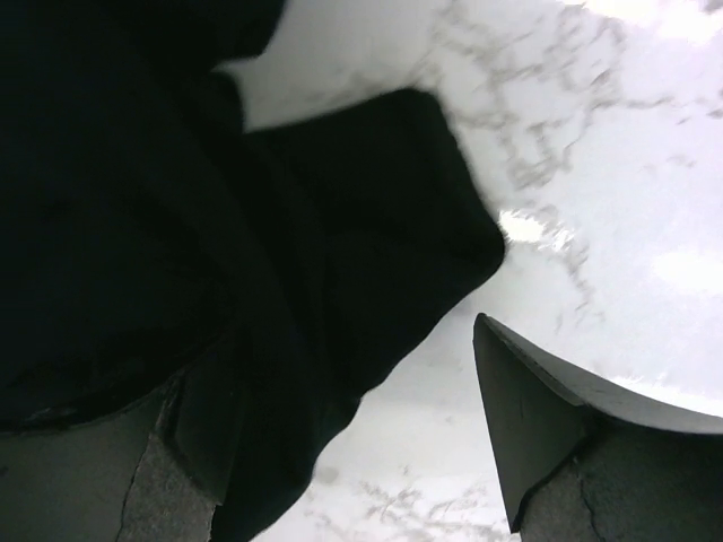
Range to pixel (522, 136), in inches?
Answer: 5.0 in
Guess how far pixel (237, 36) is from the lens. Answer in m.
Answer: 0.118 m
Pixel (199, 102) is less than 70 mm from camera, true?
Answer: No
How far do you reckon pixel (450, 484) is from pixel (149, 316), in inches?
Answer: 6.0 in
